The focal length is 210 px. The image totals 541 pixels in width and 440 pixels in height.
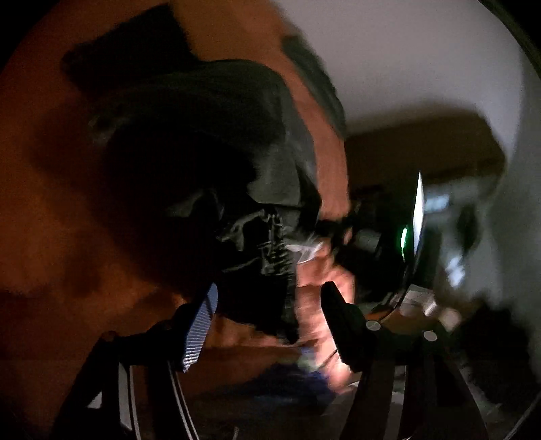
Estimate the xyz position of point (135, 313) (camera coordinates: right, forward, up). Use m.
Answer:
(-0.105, 0.131, -0.066)

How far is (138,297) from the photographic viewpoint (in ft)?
0.447

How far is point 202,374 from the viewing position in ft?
0.546

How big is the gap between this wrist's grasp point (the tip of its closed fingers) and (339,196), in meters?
0.583

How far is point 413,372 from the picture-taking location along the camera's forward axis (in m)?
0.049

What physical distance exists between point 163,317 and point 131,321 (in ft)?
0.102

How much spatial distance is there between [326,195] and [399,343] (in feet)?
1.636

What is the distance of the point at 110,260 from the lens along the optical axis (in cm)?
12.2

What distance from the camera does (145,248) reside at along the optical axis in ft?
0.489

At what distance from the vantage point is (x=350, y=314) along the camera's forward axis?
83mm

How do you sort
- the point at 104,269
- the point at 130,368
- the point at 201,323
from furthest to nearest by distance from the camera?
the point at 104,269 > the point at 201,323 > the point at 130,368

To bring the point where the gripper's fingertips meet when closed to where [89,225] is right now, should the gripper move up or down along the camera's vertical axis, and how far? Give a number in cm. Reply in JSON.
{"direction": "up", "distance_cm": 3.8}

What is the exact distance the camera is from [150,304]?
0.473 ft

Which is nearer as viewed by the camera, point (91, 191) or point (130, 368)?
point (130, 368)

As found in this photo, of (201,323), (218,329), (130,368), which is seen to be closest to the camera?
(130,368)

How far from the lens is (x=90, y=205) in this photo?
112 millimetres

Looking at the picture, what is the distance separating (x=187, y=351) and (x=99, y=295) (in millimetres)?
105

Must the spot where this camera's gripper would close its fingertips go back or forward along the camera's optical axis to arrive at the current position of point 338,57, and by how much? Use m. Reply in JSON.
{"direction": "forward", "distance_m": 0.754}

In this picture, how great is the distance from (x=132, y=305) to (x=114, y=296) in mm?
17

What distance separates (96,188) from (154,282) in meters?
0.091

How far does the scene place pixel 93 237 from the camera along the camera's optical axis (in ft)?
0.369

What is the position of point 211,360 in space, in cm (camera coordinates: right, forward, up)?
(-6.0, 18.1, -13.7)

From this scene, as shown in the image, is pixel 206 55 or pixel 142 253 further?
pixel 206 55

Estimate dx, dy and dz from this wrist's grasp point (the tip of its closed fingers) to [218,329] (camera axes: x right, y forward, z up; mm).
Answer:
(-52, 69, -71)

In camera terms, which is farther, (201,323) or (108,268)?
(108,268)

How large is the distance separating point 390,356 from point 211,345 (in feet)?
0.609

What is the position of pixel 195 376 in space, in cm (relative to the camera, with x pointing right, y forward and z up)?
(-7.2, 16.0, -14.6)
